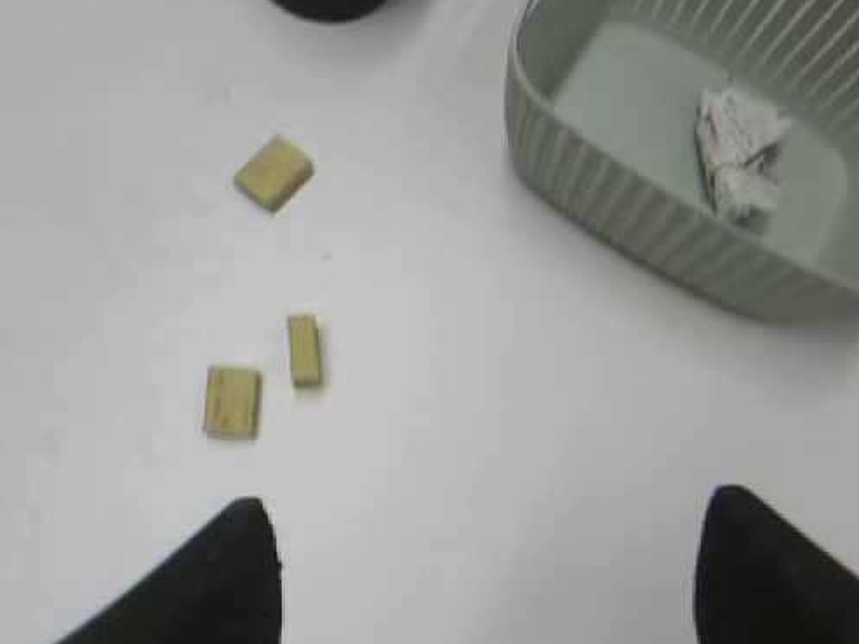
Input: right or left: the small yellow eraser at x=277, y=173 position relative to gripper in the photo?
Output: Left
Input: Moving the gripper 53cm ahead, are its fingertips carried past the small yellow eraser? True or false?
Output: True
